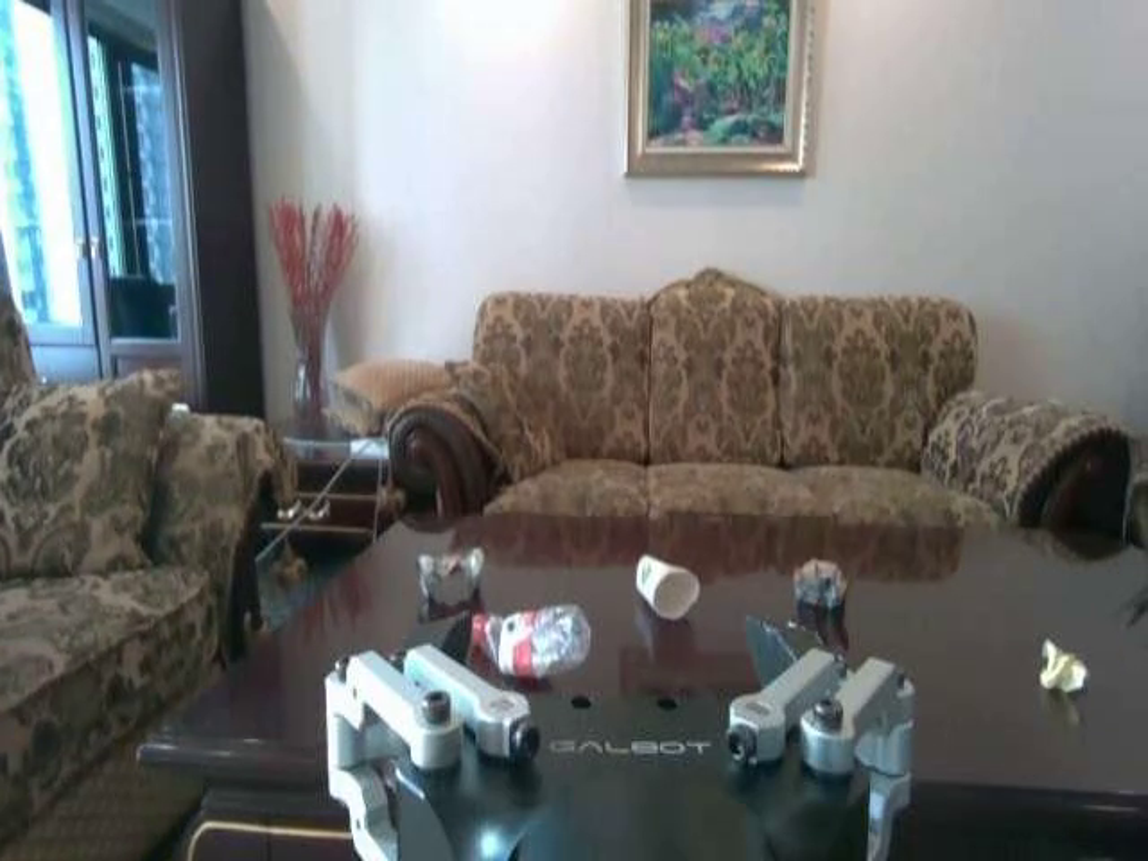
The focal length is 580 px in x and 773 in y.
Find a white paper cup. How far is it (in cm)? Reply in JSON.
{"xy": [668, 587], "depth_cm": 94.3}
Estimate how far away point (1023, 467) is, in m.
1.738
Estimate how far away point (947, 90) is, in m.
2.481
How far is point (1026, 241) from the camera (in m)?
2.504
